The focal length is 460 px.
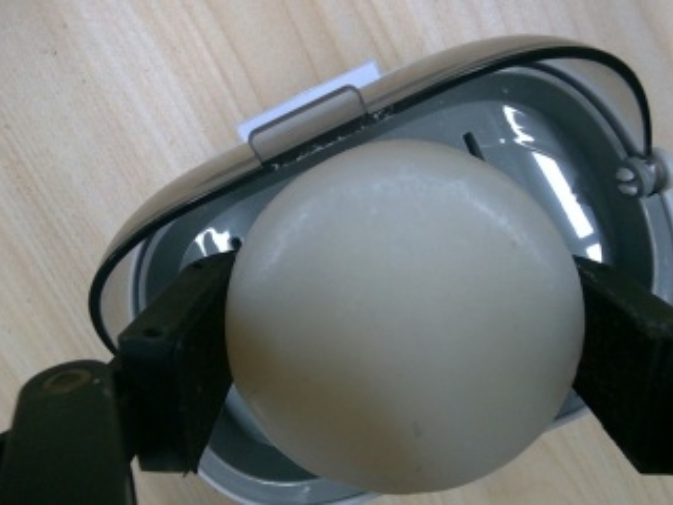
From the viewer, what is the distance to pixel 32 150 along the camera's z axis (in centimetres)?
15.1

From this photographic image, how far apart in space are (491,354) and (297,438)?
37mm

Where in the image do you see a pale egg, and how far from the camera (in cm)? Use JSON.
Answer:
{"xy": [404, 316], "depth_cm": 7.4}

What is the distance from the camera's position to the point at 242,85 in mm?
143

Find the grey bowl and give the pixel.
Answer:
(648, 200)

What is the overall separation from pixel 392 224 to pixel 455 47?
91 mm

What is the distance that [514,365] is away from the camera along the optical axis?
0.250 ft

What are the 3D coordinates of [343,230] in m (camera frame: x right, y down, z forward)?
(0.001, -0.004, 0.073)

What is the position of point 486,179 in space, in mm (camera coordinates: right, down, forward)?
(25, -12, 75)

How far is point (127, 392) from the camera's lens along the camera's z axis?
6.8cm

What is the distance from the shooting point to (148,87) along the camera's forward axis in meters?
0.145

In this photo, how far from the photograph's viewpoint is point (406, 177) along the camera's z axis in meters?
0.074

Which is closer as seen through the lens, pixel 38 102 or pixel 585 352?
pixel 585 352

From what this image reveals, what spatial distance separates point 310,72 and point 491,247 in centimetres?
9.4

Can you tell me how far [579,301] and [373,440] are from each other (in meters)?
0.043

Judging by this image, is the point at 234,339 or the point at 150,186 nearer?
the point at 234,339

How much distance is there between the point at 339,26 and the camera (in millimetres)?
138

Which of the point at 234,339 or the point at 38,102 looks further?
the point at 38,102

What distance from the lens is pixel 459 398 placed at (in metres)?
0.077
